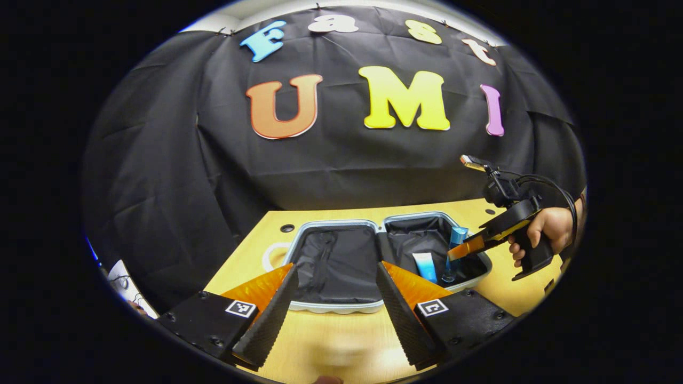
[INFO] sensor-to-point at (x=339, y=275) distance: 0.312m
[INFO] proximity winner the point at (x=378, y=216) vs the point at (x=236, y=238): The point at (x=378, y=216)
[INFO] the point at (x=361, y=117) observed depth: 0.546m
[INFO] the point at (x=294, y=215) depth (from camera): 0.649m
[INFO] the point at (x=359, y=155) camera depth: 0.603m
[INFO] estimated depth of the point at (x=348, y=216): 0.631m
